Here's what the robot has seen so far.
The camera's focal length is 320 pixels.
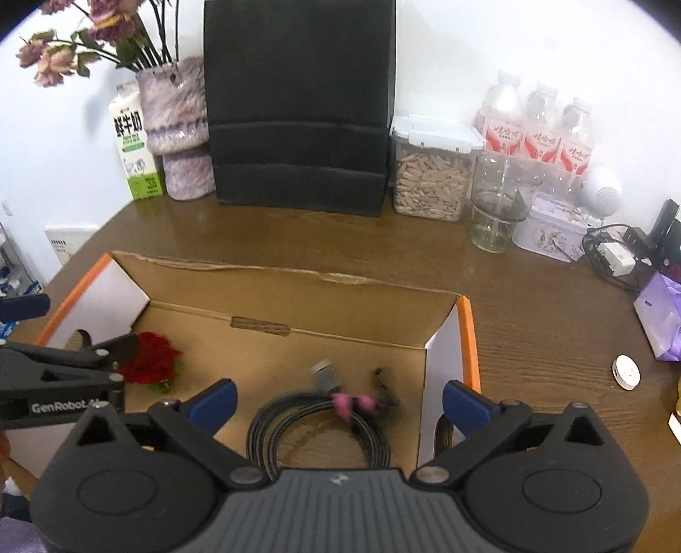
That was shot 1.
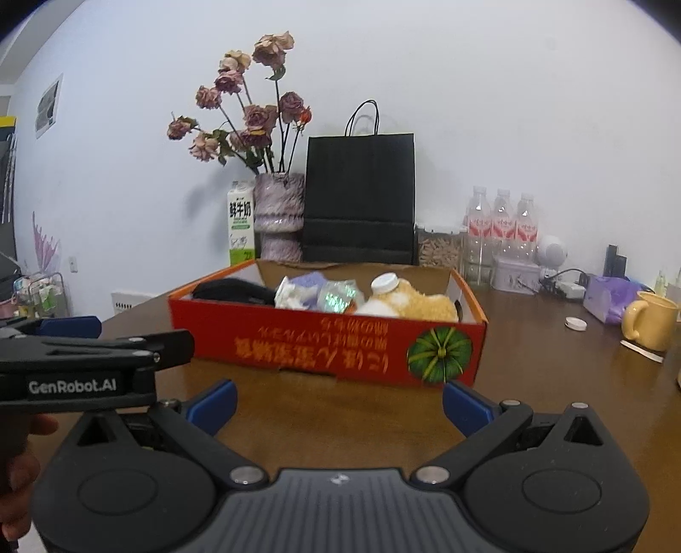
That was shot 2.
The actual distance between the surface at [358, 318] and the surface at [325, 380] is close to 76 mm.
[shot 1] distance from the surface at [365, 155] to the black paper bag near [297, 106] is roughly 109 mm
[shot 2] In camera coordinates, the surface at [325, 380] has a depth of 305 mm.
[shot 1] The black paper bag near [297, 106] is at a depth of 340 mm.
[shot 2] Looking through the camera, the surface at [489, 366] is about 328 mm away.
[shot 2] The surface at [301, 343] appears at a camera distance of 297 mm.
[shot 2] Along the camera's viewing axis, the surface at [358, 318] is 275 mm out.
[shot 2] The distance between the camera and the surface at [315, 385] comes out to 297 mm.
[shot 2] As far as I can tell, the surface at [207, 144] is 623 mm from the camera.
